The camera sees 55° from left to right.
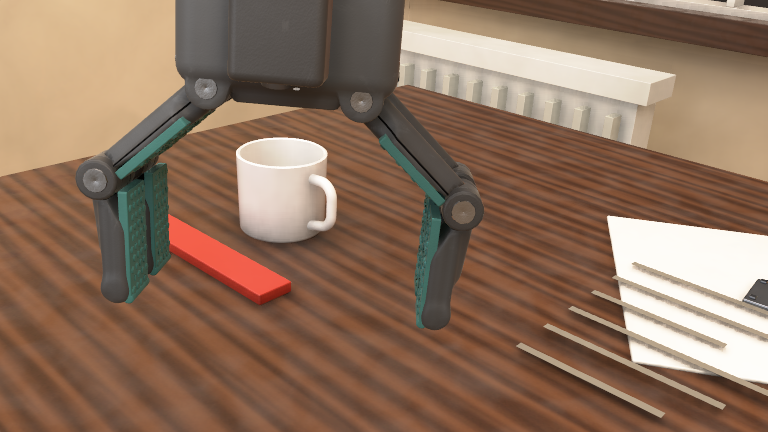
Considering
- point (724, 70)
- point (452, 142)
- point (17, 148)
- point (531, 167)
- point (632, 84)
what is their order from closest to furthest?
1. point (531, 167)
2. point (452, 142)
3. point (632, 84)
4. point (724, 70)
5. point (17, 148)

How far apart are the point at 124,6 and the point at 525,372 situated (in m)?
2.24

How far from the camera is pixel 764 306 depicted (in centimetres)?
71.6

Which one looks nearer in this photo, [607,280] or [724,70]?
[607,280]

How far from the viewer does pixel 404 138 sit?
0.892 ft

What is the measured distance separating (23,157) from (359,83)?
7.848 feet

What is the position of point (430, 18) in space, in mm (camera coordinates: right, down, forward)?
(177, -753, 2803)

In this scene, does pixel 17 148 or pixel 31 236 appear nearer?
pixel 31 236

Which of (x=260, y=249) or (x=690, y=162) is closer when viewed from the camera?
(x=260, y=249)

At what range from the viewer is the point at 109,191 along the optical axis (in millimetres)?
276

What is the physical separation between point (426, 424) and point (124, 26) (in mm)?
2267

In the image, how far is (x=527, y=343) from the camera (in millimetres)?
654

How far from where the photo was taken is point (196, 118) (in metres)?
0.28

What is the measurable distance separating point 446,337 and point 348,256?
175mm

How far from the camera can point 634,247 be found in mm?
838

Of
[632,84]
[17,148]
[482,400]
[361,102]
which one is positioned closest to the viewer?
[361,102]

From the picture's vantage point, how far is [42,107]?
7.712ft

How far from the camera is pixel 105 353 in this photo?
0.61 meters

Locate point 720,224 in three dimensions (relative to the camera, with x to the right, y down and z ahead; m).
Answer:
(0.421, 0.011, 0.921)

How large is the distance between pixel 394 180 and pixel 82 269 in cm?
42.5

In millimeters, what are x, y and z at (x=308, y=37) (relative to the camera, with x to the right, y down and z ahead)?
(-24, -57, 236)

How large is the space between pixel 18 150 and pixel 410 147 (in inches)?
93.72

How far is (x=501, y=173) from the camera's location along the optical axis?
104.6 centimetres
